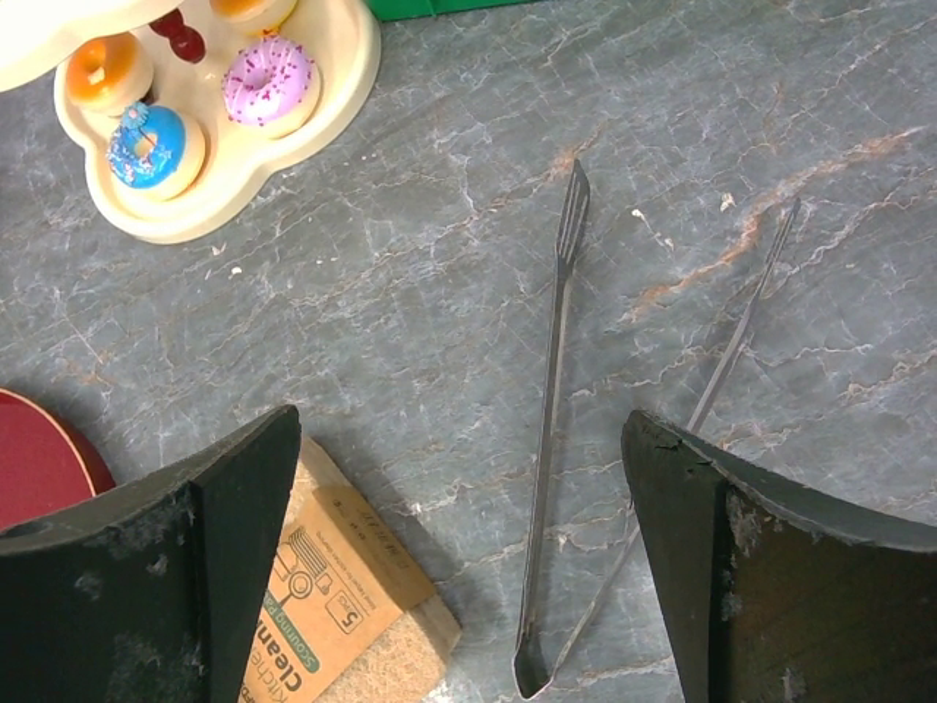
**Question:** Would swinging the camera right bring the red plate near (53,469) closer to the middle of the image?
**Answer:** no

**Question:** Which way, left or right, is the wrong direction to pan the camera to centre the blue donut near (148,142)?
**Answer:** right

